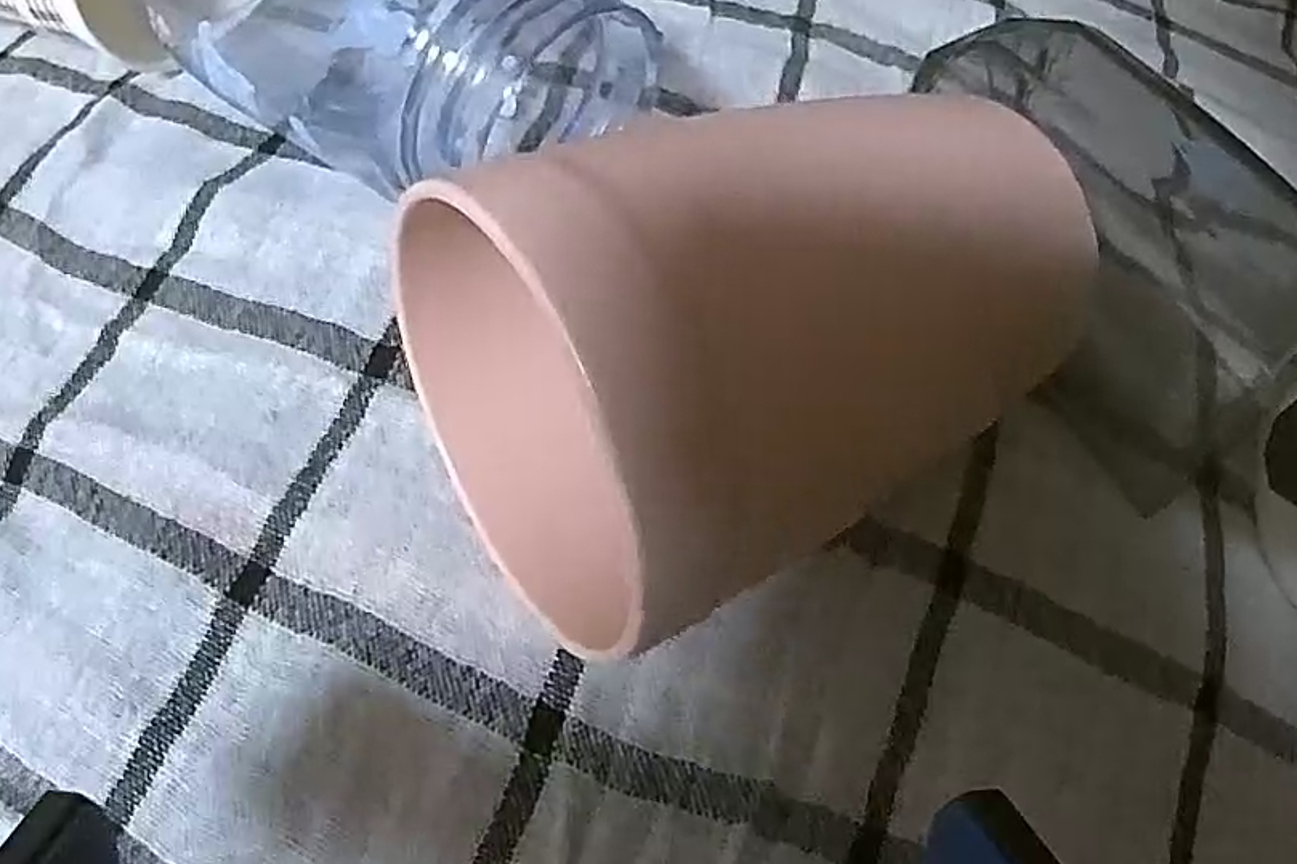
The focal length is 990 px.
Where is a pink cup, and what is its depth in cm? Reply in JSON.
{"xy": [688, 347], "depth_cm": 11.0}
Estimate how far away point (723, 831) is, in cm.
14.5
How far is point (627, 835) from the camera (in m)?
0.146
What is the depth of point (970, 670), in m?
0.156
